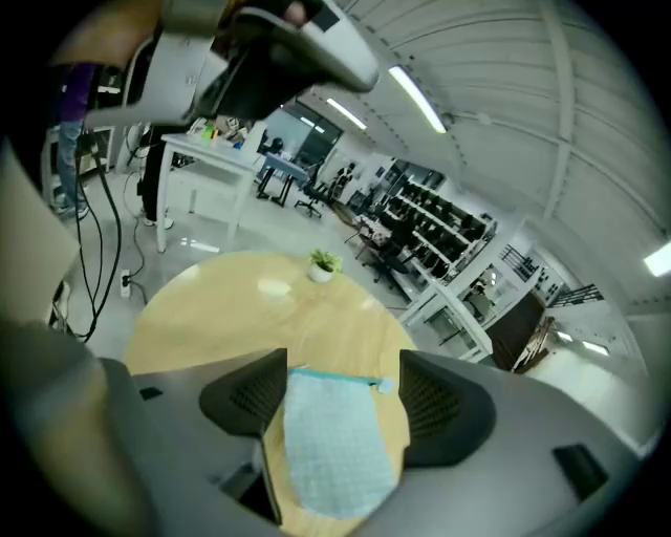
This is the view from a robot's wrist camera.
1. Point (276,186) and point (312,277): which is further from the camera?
point (276,186)
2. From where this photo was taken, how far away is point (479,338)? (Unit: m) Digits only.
1.0
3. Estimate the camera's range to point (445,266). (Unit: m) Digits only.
2.2
